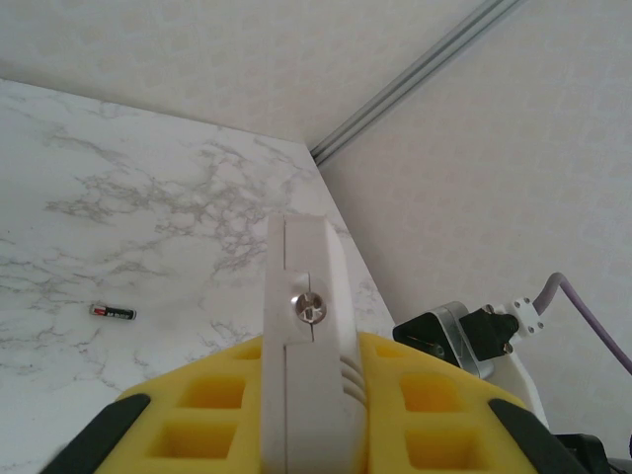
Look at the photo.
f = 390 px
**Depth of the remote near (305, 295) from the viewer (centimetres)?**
around 6.7 centimetres

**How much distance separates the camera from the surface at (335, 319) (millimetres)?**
around 65 millimetres

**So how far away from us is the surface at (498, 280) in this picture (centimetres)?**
around 70.3 centimetres

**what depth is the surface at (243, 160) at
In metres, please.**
around 0.680 metres

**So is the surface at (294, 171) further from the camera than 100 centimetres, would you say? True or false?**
false

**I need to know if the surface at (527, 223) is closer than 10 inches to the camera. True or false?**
false

